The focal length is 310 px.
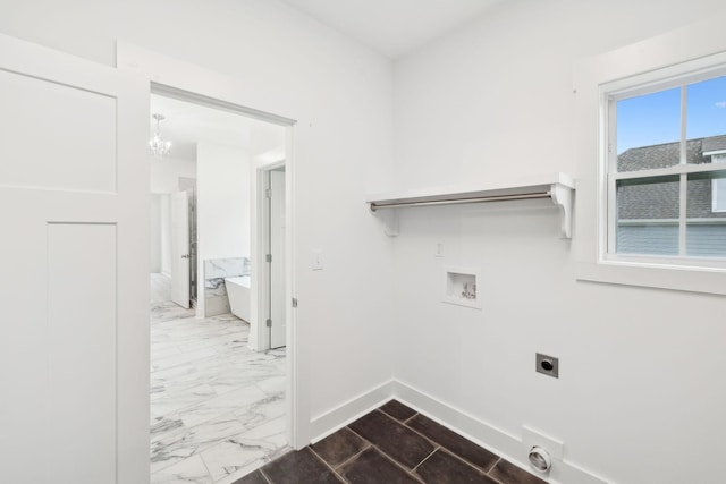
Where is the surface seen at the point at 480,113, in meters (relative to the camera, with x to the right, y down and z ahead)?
(0.74, -0.81, 1.99)

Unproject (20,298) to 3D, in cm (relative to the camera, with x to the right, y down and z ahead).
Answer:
(-116, 19, 106)

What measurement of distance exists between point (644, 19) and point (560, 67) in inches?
13.3

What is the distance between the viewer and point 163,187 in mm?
5816

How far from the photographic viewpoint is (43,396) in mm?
1101

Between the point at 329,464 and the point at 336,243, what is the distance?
52.1 inches

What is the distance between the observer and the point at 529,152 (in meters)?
1.77

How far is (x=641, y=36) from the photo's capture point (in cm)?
141

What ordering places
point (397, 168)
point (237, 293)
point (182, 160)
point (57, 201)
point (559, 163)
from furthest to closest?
point (182, 160) → point (237, 293) → point (397, 168) → point (559, 163) → point (57, 201)

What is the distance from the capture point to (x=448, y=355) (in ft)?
7.16

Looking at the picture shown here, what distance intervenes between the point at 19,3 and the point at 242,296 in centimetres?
394

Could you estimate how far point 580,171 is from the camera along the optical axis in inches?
61.2

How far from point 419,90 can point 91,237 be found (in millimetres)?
2153

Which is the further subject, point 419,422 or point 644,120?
point 419,422

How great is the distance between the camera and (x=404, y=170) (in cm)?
246

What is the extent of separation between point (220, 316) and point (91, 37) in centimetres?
434

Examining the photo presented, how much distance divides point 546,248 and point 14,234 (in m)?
2.27

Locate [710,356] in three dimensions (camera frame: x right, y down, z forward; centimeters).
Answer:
(142, 47, 128)

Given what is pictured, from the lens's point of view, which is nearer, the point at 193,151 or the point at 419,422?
the point at 419,422

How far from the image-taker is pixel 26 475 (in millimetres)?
1079

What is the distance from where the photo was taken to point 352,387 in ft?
7.42

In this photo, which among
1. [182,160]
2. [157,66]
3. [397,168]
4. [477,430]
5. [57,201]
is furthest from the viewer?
[182,160]

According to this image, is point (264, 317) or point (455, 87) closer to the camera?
point (455, 87)
